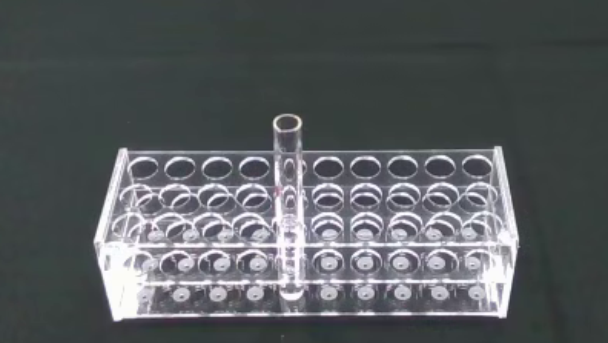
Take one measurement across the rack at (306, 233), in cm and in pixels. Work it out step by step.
Physical span ≈ 25.2 cm
Opposite edges: (100, 218), (514, 216)
Span in pixels = √((514 - 100)² + (218 - 216)²) = 414 px
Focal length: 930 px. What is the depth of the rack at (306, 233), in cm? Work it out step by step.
Distance from the camera = focal length · physical span / span in pixels = 930 · 25.2 / 414 = 56.6 cm
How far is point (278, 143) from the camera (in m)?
0.531
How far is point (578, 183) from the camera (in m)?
0.688
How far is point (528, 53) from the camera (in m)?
0.804
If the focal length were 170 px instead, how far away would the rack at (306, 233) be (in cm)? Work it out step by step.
Distance from the camera = focal length · physical span / span in pixels = 170 · 25.2 / 414 = 10.3 cm
